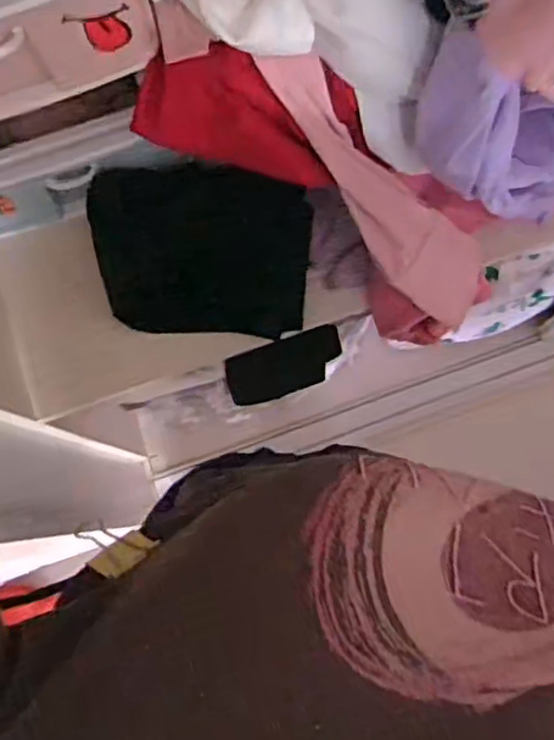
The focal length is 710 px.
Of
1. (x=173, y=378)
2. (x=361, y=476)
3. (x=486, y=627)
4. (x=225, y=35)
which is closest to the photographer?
(x=486, y=627)

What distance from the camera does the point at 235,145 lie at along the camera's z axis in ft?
2.039

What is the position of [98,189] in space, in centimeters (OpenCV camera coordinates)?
(-17.9, -18.0, 71.2)

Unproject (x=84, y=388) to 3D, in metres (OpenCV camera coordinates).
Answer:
(-0.219, 0.021, 0.813)

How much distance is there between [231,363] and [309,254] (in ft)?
0.749

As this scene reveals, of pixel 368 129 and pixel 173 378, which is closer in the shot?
pixel 368 129

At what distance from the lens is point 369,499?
0.909ft

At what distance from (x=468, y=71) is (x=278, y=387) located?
52.1 cm

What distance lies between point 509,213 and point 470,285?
145 millimetres

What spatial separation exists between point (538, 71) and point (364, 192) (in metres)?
0.254

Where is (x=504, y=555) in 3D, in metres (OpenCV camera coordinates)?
(0.089, 0.072, 0.279)

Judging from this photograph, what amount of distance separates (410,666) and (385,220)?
0.506 m

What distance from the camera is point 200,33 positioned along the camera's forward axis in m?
0.567

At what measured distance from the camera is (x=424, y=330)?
77.6 centimetres

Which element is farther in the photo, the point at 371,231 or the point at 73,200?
the point at 73,200

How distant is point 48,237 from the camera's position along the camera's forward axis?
0.781 metres

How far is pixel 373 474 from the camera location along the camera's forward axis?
0.948ft

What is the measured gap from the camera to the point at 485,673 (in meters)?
0.237

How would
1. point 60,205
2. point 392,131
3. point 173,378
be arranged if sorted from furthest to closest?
point 173,378, point 60,205, point 392,131

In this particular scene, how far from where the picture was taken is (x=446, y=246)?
69.6 centimetres

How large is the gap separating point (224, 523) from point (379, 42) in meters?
0.409

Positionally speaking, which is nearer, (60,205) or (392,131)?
(392,131)

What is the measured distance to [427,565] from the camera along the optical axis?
0.871ft
